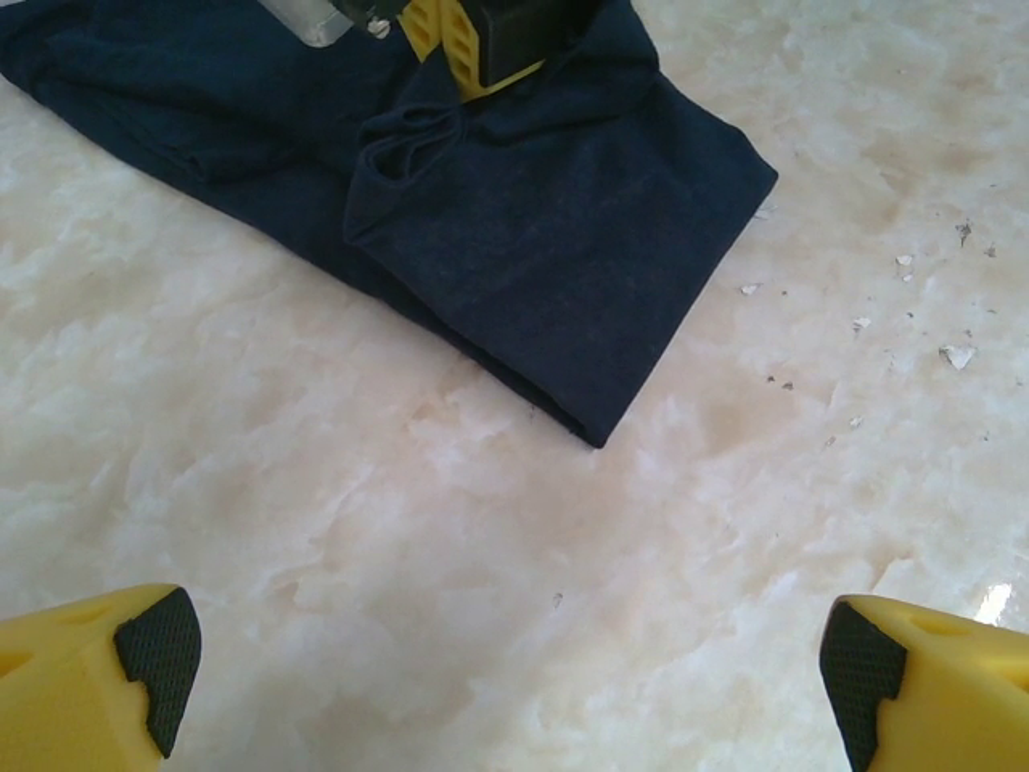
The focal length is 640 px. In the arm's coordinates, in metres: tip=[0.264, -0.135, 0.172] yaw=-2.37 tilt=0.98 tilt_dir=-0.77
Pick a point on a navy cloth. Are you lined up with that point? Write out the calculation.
Navy cloth: at (549, 221)
Spot straight below the gripper: (528, 702)
Gap right in the picture ≈ 0.012 m
Gap up in the picture ≈ 0.193 m
Picture right, in the arm's axes = (cos(yaw), sin(yaw)) = (cos(-2.37), sin(-2.37)) = (-0.717, -0.697)
Picture up, in the arm's axes = (-sin(yaw), cos(yaw)) = (0.697, -0.717)
Move = gap right · picture right + gap up · picture up = 0.012 · (-0.717, -0.697) + 0.193 · (0.697, -0.717) = (0.126, -0.147) m
Goal = tip + move = (0.264, -0.135) + (0.126, -0.147) = (0.390, -0.282) m
Distance to move = √(0.126² + (-0.147)²) = 0.194 m
Lined up (within 0.02 m)? 0.194 ≥ 0.02, so no
